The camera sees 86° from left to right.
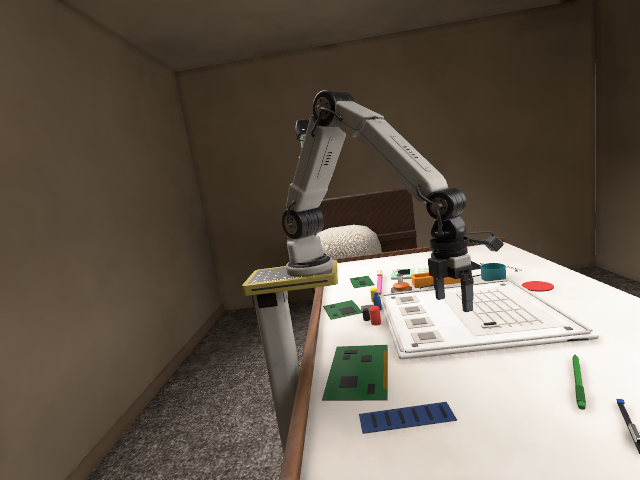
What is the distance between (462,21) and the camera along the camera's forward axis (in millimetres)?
3077

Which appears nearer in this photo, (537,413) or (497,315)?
(537,413)

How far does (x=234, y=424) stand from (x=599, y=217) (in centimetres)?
366.5

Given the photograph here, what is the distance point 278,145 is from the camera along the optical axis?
3367 millimetres

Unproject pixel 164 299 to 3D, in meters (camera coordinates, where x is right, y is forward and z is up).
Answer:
(-1.179, 2.598, -0.451)

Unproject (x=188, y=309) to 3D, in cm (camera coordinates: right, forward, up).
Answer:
(-113.1, 294.9, -59.8)

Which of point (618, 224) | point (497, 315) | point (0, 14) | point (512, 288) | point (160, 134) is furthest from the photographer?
point (618, 224)

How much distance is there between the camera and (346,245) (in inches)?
96.12

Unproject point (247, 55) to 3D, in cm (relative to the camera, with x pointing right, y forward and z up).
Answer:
(-66.6, 314.7, 169.4)

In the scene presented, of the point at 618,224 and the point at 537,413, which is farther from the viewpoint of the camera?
the point at 618,224

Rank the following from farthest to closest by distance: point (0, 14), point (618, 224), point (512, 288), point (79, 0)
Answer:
1. point (618, 224)
2. point (79, 0)
3. point (0, 14)
4. point (512, 288)

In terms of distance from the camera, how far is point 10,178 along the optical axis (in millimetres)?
1507

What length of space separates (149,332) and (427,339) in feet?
6.673

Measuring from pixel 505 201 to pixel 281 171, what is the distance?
2223 millimetres

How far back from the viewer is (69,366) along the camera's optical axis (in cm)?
168.0

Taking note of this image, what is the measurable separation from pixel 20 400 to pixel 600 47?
4669mm

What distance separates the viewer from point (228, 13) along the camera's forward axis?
2.345 m

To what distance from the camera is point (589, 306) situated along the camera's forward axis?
1.112 meters

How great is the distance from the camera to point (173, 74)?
128.71 inches

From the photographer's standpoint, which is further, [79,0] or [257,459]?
[79,0]

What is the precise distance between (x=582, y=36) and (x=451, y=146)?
1432 mm

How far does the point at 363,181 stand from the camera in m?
3.391

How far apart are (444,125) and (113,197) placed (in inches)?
111.63
